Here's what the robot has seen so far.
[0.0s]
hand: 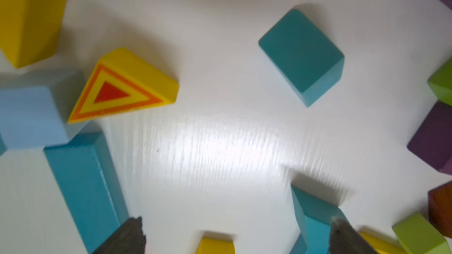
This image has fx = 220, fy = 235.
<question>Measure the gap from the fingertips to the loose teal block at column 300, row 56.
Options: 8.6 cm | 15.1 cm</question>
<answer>8.6 cm</answer>
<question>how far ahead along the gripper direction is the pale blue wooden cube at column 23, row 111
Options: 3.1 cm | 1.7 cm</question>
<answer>3.1 cm</answer>
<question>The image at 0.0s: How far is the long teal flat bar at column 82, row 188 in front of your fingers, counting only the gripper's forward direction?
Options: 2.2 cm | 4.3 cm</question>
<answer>4.3 cm</answer>
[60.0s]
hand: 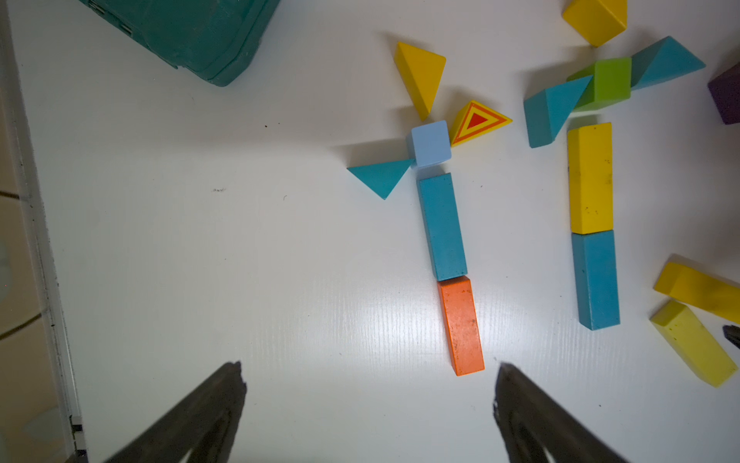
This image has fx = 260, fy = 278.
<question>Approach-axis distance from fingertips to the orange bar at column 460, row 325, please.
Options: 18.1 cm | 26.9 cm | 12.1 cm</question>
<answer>12.1 cm</answer>
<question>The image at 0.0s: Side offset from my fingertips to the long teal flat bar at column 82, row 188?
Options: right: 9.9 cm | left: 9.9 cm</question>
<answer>left: 9.9 cm</answer>
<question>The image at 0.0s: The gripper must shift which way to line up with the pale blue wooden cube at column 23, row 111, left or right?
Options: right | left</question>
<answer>left</answer>
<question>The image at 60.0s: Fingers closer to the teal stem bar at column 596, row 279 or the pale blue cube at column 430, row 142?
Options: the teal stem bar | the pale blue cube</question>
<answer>the pale blue cube</answer>
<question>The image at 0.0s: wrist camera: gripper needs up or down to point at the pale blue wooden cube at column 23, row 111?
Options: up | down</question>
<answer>up</answer>
